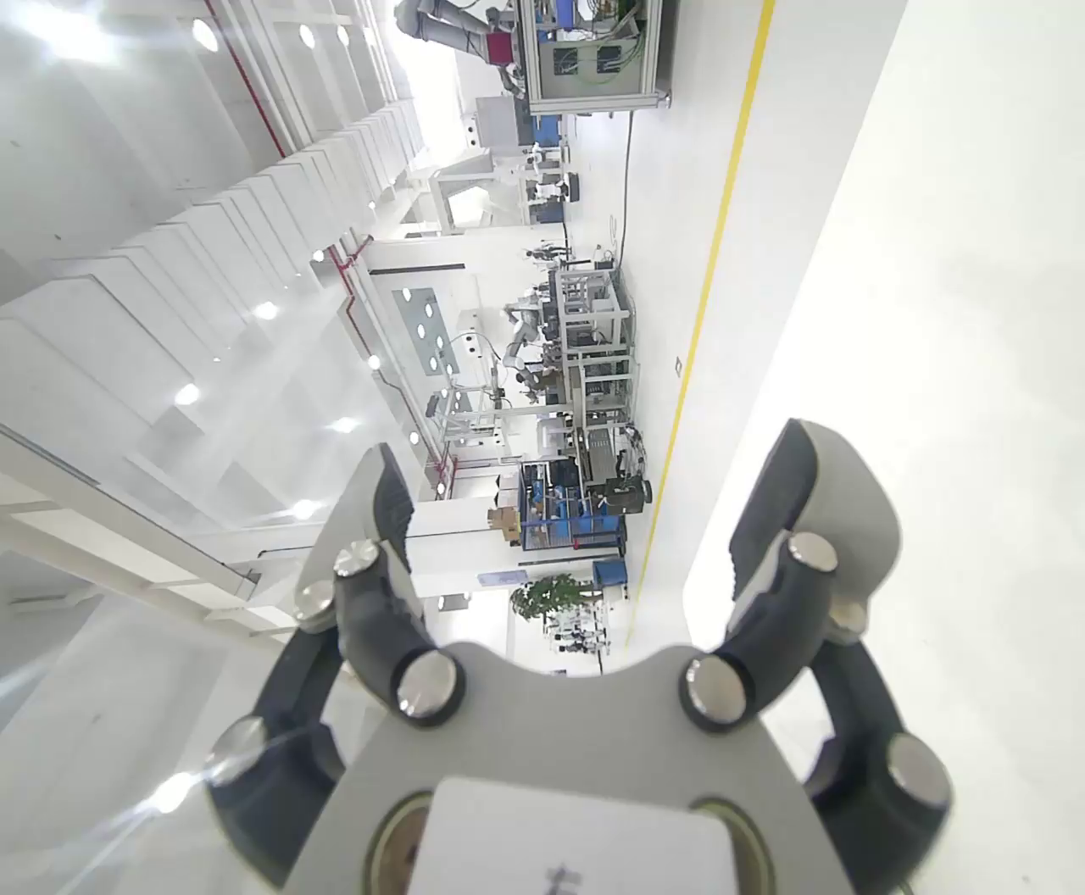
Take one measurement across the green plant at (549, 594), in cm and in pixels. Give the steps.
True span ~ 109.0 cm
Edges: (512, 607), (581, 584)
Span in the image = sqrt((581 - 512)**2 + (607 - 584)**2) = 73 px
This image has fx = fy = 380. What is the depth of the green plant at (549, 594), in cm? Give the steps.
Depth = focal length * true span / span in the image = 380 * 109.0 / 73 = 567.4 cm
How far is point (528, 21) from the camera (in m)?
2.176
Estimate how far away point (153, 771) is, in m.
3.864
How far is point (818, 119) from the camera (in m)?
1.205
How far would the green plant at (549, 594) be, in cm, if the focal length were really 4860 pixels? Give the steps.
Depth = focal length * true span / span in the image = 4860 * 109.0 / 73 = 7256.7 cm
